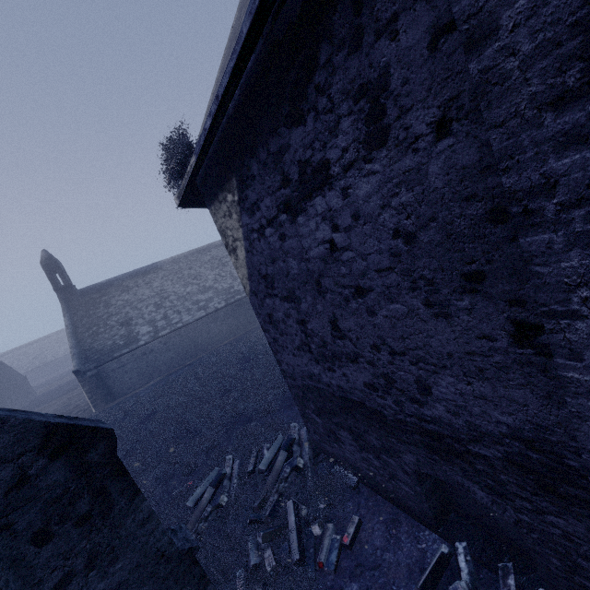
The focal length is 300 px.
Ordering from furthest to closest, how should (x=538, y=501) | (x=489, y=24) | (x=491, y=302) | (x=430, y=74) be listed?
(x=538, y=501) → (x=491, y=302) → (x=430, y=74) → (x=489, y=24)

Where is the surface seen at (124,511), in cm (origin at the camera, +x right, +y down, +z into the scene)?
(-187, 237, 324)

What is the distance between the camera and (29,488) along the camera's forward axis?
2736mm

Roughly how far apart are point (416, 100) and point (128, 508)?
15.8ft

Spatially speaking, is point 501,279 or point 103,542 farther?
point 103,542

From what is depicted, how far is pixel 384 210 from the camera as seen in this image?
286cm

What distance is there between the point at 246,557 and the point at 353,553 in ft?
6.45

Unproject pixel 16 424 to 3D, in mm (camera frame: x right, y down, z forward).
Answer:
(-2601, 1208, 2752)

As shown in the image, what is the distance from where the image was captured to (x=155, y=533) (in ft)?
11.1

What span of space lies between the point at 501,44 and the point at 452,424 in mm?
3487

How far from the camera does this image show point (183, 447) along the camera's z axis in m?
10.1

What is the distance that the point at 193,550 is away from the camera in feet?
11.9

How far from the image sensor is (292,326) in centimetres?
568

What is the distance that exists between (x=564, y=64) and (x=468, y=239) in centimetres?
137

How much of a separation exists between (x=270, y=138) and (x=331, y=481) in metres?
6.44

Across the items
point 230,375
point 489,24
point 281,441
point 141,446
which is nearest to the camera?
point 489,24

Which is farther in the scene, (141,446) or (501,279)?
(141,446)

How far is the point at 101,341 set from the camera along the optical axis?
22.7m

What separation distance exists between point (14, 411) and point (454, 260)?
15.0ft

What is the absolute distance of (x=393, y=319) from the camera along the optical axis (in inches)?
134

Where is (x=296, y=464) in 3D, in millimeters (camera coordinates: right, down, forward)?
(32, 3895, 6793)

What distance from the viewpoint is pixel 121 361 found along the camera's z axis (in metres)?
22.1

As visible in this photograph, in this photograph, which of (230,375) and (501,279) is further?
(230,375)
